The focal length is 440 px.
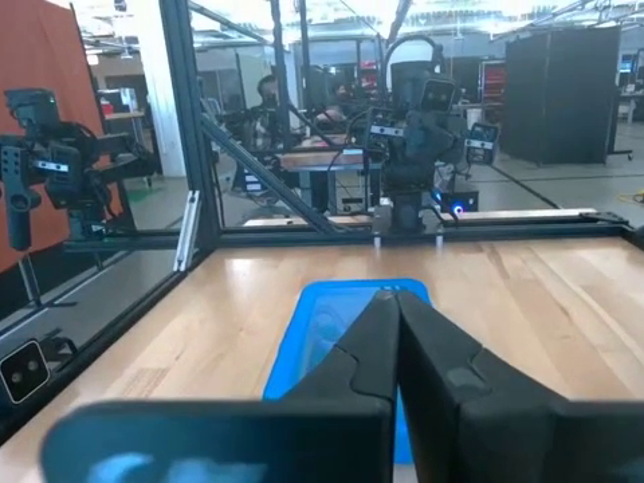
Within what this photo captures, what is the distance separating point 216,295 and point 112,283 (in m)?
2.58

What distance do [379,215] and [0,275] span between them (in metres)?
2.44

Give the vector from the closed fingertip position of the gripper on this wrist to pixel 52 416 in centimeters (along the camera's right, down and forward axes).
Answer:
(-25.6, 13.6, 29.6)

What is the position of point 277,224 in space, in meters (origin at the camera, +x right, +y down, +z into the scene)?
(-0.086, -0.033, 0.864)

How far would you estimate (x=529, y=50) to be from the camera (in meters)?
4.60

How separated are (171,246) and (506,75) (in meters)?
5.11

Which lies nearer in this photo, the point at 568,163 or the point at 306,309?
the point at 306,309

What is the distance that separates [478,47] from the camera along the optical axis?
4.78 metres

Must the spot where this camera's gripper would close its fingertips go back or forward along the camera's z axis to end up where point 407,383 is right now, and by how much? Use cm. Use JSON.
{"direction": "back", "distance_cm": 2.1}

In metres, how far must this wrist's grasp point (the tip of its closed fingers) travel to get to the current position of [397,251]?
0.63

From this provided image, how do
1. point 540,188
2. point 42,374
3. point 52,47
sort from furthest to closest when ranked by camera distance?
1. point 540,188
2. point 52,47
3. point 42,374

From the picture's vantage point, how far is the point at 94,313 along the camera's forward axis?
8.219ft

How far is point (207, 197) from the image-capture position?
0.79 m

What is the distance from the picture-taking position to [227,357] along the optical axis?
18.42 inches

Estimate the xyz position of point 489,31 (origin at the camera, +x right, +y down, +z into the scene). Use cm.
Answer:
(186.2, -234.0, 469.8)

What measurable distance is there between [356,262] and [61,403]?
419mm

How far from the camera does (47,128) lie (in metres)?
0.78

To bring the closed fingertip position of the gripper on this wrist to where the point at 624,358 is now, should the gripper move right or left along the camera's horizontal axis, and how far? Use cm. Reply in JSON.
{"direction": "right", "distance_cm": 27.0}

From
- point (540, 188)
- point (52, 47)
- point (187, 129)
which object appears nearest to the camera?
point (187, 129)

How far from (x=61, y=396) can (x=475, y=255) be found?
1.858 feet

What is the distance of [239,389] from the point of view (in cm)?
41.3

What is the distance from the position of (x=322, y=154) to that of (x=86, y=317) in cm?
156.9

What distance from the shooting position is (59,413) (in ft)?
1.33

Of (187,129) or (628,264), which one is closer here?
(628,264)

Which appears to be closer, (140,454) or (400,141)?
(140,454)

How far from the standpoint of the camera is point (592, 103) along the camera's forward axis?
451.1cm

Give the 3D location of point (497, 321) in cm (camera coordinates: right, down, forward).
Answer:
(20.0, 9.1, 48.2)
